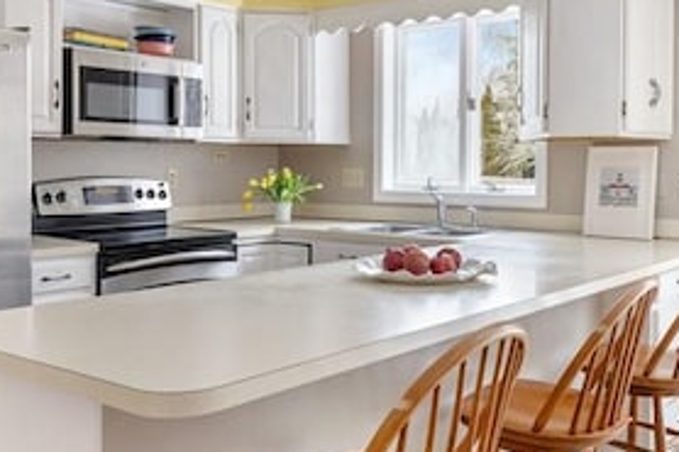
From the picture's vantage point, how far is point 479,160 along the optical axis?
4406 millimetres

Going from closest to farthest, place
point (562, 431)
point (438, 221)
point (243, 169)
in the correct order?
point (562, 431) → point (438, 221) → point (243, 169)

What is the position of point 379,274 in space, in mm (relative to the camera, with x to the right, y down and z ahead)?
(115, 134, 2273)

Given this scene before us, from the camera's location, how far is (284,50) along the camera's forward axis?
4635mm

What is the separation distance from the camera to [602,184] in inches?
146

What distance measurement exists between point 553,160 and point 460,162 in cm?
60

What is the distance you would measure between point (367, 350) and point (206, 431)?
0.37 meters

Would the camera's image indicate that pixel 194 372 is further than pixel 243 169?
No

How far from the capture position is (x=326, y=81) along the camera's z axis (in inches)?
187

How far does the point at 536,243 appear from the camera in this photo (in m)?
3.46

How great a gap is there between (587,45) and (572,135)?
1.22 ft

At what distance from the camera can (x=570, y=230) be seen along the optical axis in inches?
155

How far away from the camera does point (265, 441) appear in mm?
1753

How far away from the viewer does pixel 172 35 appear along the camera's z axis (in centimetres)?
427

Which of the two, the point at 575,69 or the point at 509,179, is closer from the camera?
the point at 575,69

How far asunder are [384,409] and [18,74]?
187 cm

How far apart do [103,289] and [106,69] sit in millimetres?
1085

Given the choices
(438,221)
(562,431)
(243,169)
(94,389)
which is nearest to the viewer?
(94,389)

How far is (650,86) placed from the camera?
134 inches

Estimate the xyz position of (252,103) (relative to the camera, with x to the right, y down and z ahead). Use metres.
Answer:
(-0.47, -0.67, 4.59)

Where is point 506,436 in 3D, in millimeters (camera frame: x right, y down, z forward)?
(409, 510, 1983)

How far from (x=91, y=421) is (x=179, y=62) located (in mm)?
3023
